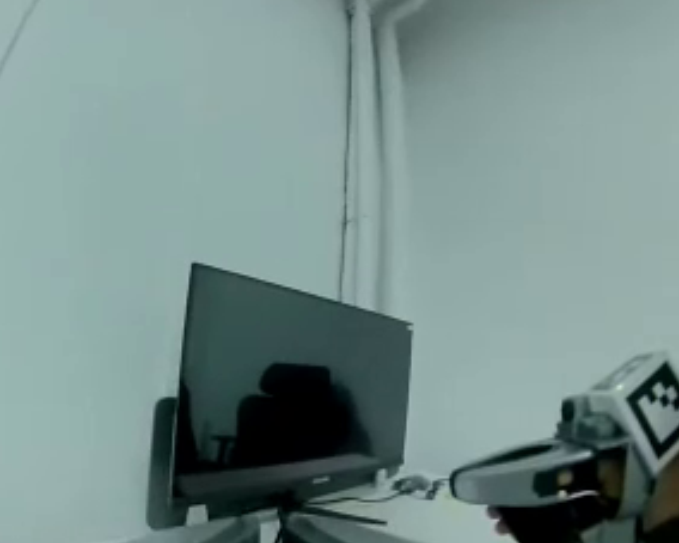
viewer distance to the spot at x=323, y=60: 130.5 centimeters.
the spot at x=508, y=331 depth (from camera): 108.4 centimeters.
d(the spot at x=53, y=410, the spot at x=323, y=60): 139.9 centimeters.
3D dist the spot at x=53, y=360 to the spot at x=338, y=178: 100.2 centimeters.
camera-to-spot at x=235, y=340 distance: 53.7 centimeters.
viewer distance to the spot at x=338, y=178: 122.8 centimeters.
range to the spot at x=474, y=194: 126.2 centimeters.
